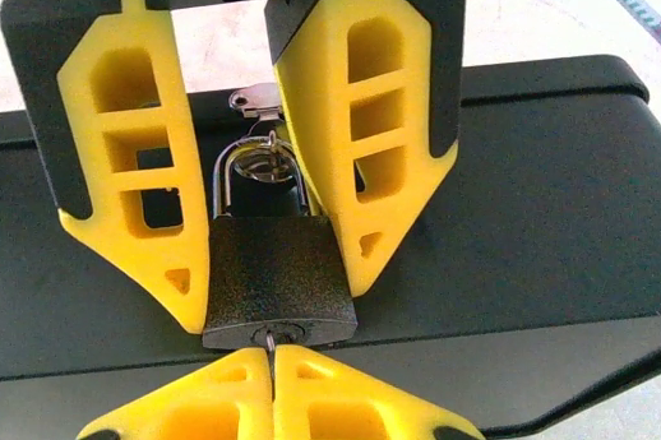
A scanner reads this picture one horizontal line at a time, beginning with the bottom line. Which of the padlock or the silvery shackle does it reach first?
the padlock

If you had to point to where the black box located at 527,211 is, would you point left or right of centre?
right

